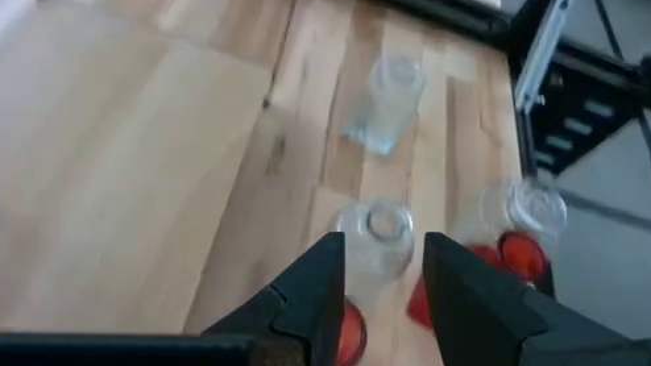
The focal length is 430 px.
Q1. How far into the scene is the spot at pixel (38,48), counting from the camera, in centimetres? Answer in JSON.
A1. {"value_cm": 33.0}

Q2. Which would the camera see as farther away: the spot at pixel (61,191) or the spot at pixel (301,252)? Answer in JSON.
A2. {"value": "spot at pixel (301,252)"}

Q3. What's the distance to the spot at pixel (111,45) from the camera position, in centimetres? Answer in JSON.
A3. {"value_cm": 34.9}

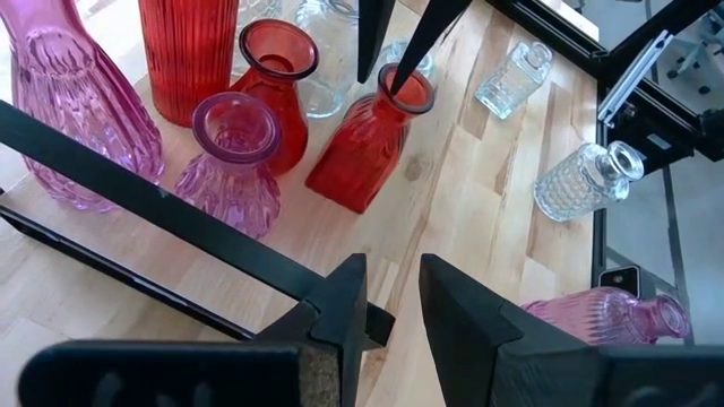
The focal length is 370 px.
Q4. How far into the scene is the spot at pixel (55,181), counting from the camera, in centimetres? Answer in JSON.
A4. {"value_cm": 19.4}

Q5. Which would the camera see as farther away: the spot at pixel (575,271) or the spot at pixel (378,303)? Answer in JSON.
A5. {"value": "spot at pixel (575,271)"}

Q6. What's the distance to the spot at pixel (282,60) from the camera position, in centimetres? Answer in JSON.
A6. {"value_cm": 21.3}

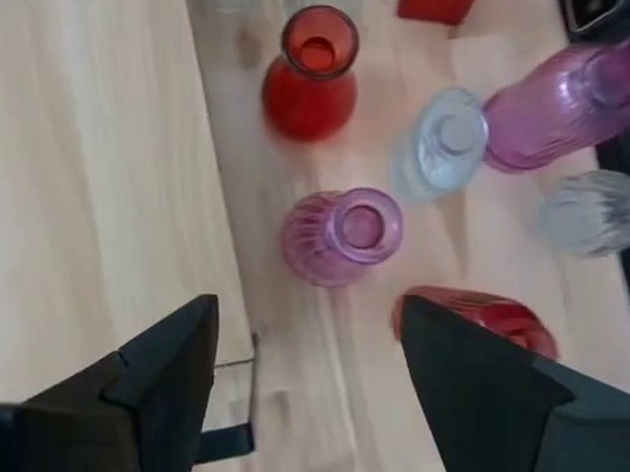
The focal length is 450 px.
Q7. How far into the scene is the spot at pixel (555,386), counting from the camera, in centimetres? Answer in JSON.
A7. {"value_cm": 6.7}

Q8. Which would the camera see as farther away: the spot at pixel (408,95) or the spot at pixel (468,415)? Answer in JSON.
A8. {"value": "spot at pixel (408,95)"}

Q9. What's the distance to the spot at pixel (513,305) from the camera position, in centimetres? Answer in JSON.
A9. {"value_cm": 24.7}

